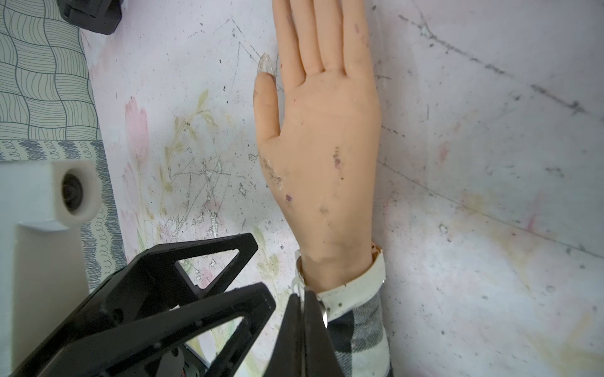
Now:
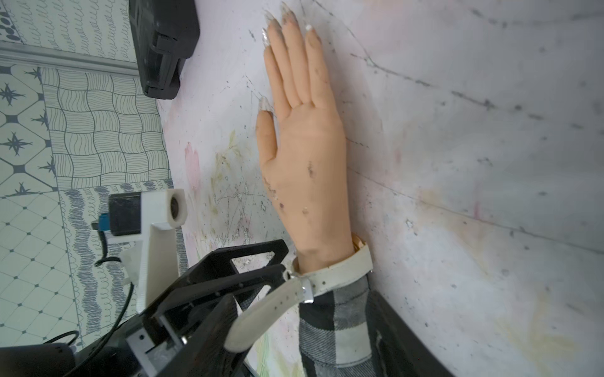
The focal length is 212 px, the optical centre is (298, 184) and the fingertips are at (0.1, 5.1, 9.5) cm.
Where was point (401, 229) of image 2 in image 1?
[431, 234]
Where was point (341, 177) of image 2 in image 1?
[371, 169]
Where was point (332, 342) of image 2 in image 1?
[348, 366]
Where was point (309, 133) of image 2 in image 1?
[337, 111]
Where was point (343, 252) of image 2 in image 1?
[363, 262]
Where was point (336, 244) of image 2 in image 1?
[358, 253]
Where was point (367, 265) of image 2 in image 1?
[383, 274]
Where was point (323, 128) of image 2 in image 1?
[359, 106]
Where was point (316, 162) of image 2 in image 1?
[346, 150]
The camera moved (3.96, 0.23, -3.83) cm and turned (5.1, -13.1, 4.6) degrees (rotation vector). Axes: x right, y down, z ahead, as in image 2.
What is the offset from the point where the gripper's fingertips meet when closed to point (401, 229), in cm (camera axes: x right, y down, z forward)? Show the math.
Same point in image 1: (431, 234)
Lens distortion: small
Corrected for the turn = (431, 234) rotated by (-5.1, 13.1, -4.6) degrees = (522, 251)
Parallax in x = 522 − 401 = 121 px
Pixels from centre = 522 − 298 = 224 px
Depth = (focal length × move right − pixels from centre × move ahead) / parallax = (212 × 3.96 − 224 × (-3.83)) / 121 = (839.52 − (-857.92)) / 121 = 1697.44 / 121 = 14.0 cm
Right of the camera ≈ 6.8 cm
Down from the camera ≈ 2.8 cm
Offset = (right, down, depth) − fingertips = (6.8, 2.8, 14.0) − (0.1, 5.1, 9.5) = (6.7, -2.3, 4.5) cm
If I closed now, would that point be between the fingertips? no
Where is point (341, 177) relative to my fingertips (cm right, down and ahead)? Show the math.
Same point in image 1: (371, 169)
Lens distortion: small
Corrected for the turn = (371, 169) rotated by (-5.1, 13.1, -4.6) degrees = (430, 179)
Parallax in x = 430 − 341 = 89 px
Pixels from centre = 430 − 298 = 132 px
Depth = (focal length × move right − pixels from centre × move ahead) / parallax = (212 × 3.96 − 132 × (-3.83)) / 89 = (839.52 − (-505.56)) / 89 = 1345.08 / 89 = 15.1 cm
Right of the camera = (x − centre x) × depth / focal length = (341 − 298) × 15.1 / 212 = 3.1 cm
Down from the camera = (y − centre y) × depth / focal length = (177 − 184) × 15.1 / 212 = -0.5 cm
Offset = (right, down, depth) − fingertips = (3.1, -0.5, 15.1) − (0.1, 5.1, 9.5) = (3.0, -5.6, 5.6) cm
If I closed now, would that point be between the fingertips? no
